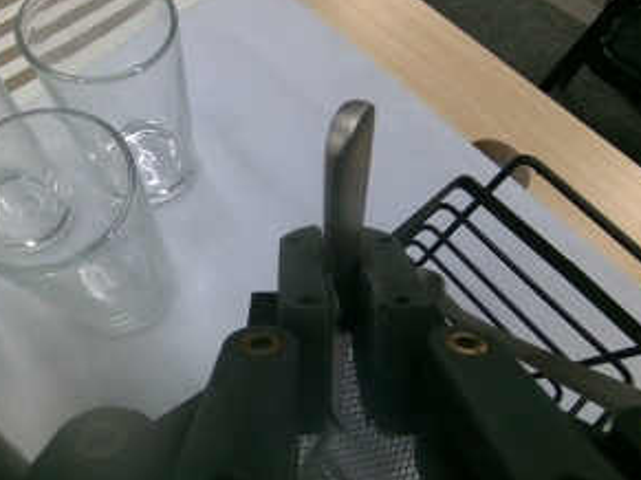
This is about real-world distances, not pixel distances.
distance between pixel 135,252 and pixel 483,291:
0.194 meters
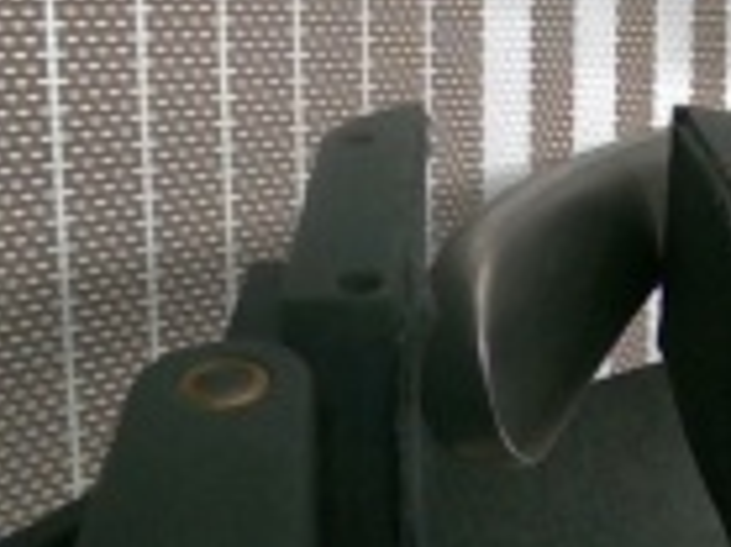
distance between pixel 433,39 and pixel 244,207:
0.044 meters
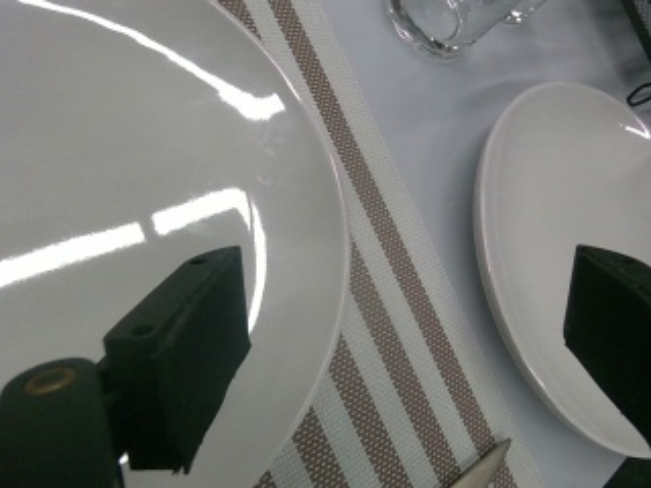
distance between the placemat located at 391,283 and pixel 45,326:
0.123 meters
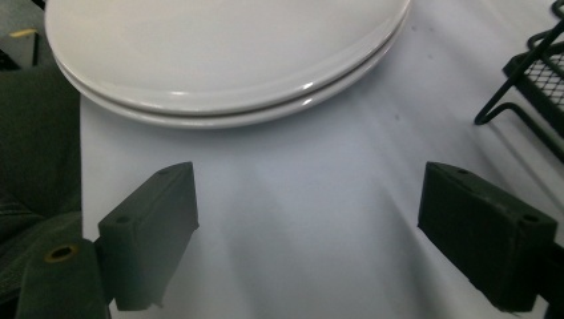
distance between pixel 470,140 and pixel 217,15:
0.148 meters
